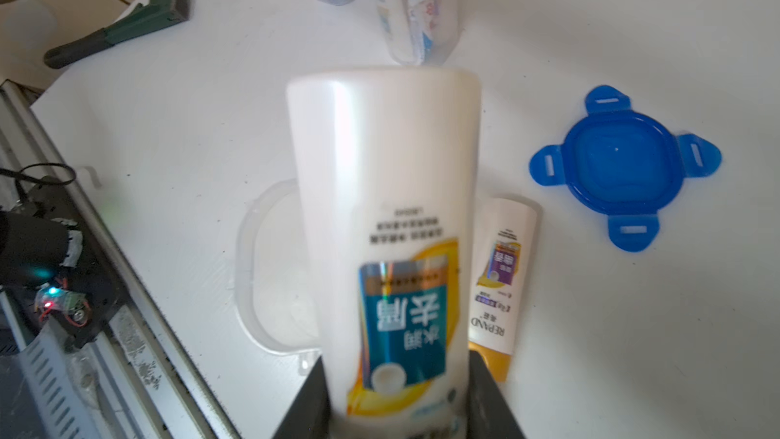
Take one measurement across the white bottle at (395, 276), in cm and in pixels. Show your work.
Real size ≈ 4.0 cm
Edge pixels: (312, 276), (470, 276)
Apparent size = 470 - 312 = 158 px
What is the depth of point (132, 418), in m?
0.284
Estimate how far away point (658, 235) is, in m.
0.246
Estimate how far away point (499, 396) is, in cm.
7.7
